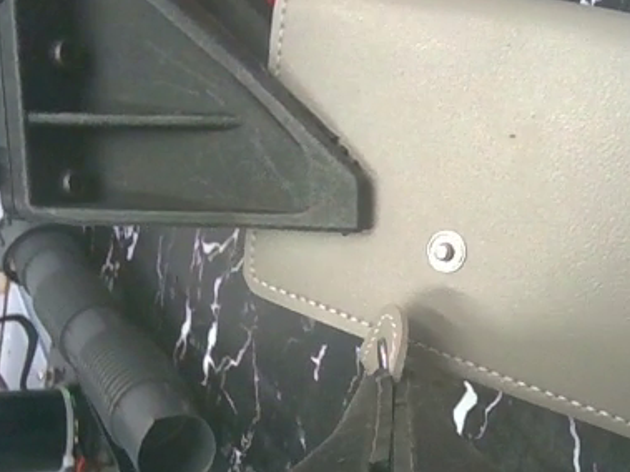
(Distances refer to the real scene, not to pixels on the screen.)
dist the spot at (464, 175) to the spot at (619, 451) - 3.3 inches
the spot at (256, 72)–the spot at (273, 275) distance - 1.9 inches
the spot at (273, 275) camera distance - 7.0 inches
the spot at (575, 324) depth value - 5.4 inches
distance camera to the spot at (256, 72) - 6.4 inches
further back: the spot at (464, 175) or the spot at (619, 451) - the spot at (619, 451)
depth at the spot at (457, 150) - 5.8 inches
